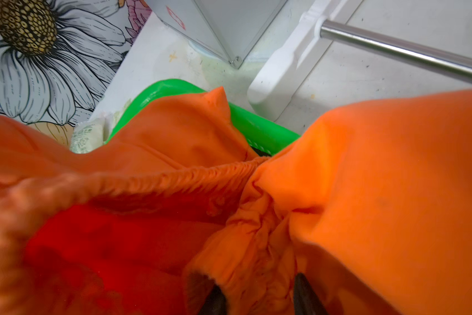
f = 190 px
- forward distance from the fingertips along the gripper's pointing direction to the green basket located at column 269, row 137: 8 centimeters
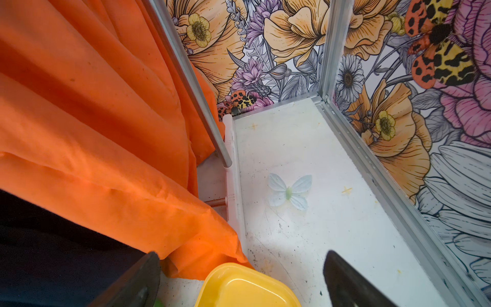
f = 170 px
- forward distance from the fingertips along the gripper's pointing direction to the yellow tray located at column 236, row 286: 13 centimeters
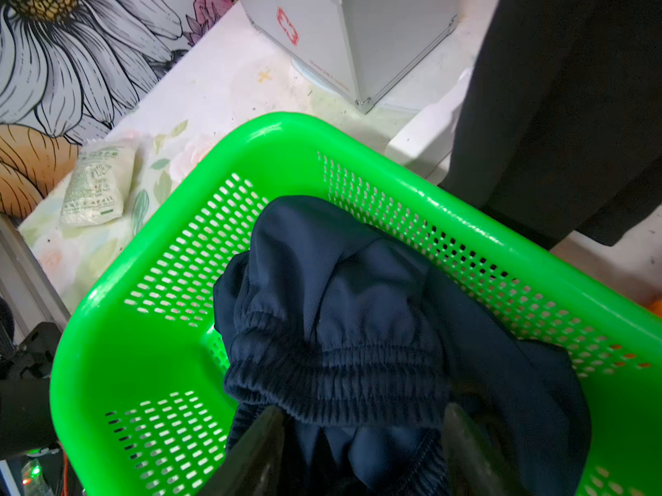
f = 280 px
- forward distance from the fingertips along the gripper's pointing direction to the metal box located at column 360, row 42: 25 centimeters
